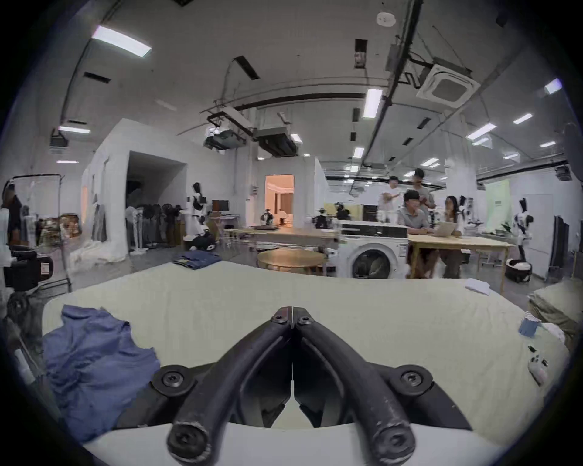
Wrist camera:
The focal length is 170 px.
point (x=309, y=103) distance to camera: 5334 mm
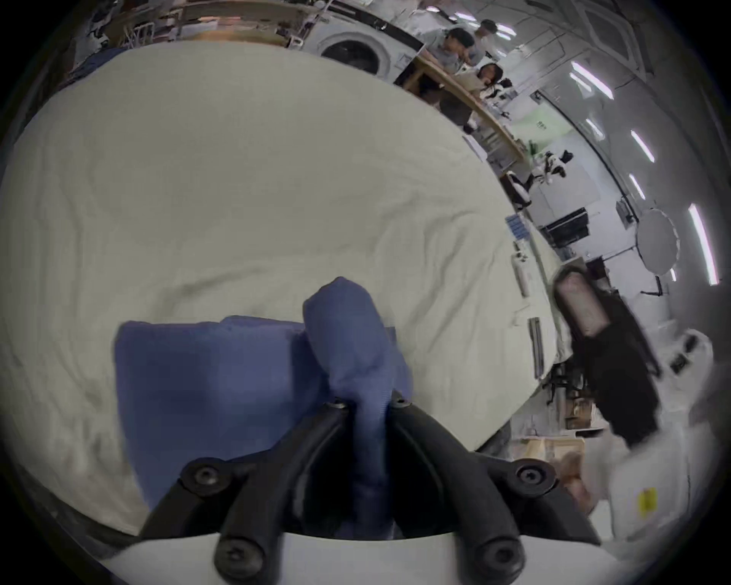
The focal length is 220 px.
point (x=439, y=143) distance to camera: 509 mm
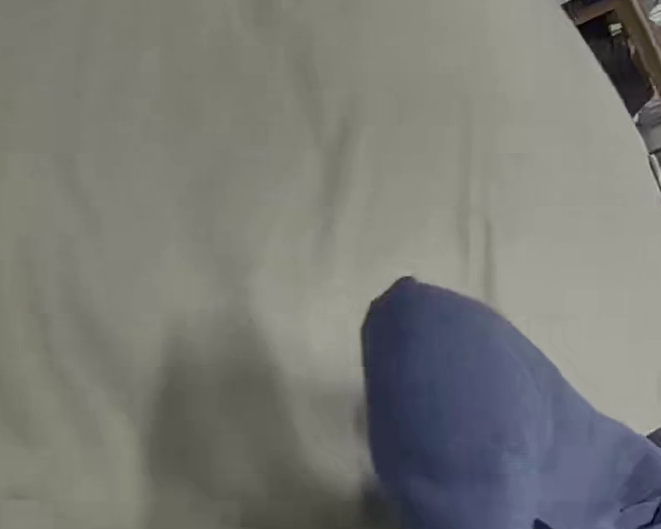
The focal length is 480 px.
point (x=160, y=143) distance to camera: 129 mm
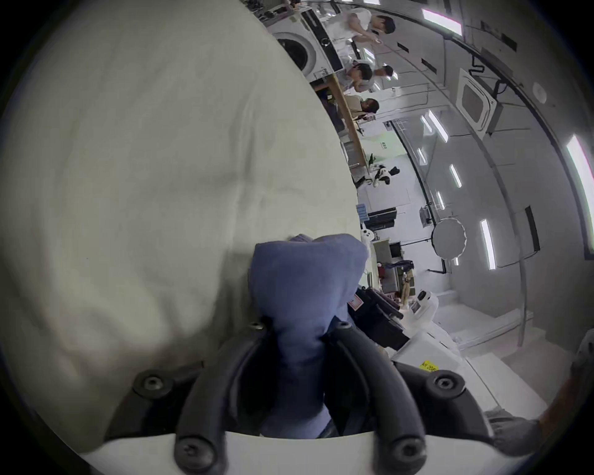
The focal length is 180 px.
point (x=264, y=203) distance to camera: 138 mm
